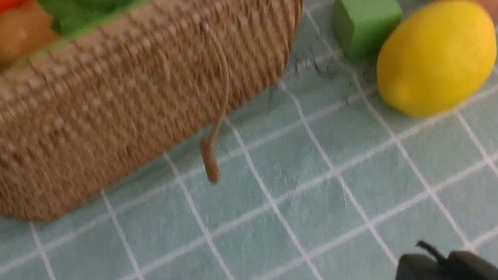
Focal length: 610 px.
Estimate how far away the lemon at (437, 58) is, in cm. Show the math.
True span ≈ 6.3 cm
Endpoints: (407, 17), (466, 98)
Span in the image = sqrt((466 - 407)^2 + (98 - 17)^2) = 100 px
Depth = focal length * true span / span in the image = 610 * 6.3 / 100 = 38.4 cm
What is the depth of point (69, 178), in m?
0.355
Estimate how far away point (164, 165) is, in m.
0.413
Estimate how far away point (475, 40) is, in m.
0.373
